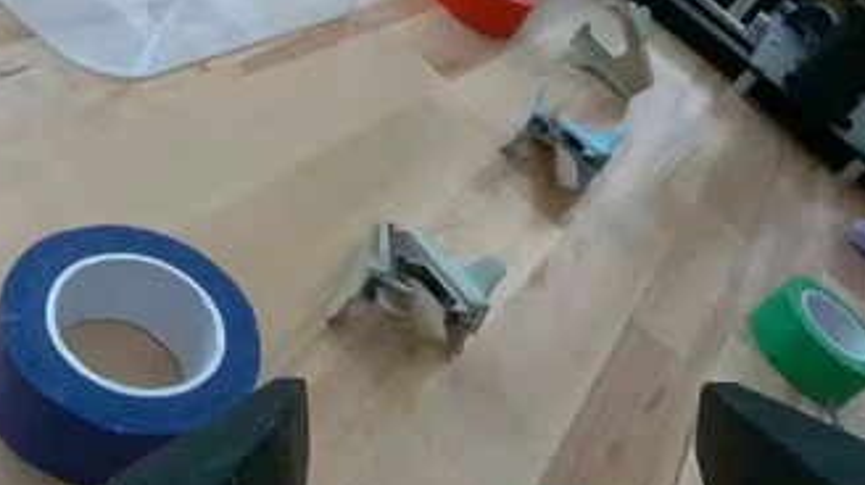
**Question:** From the camera's view, to reach the purple-blue tape roll at pixel <109, 272>, which way must the green tape roll at pixel <818, 341> travel horizontally?
**Answer:** left

**Question:** To get to the green tape roll at pixel <818, 341>, which way along the depth axis does the purple-blue tape roll at pixel <109, 272> move, closer to the camera or farther from it?
**Answer:** farther

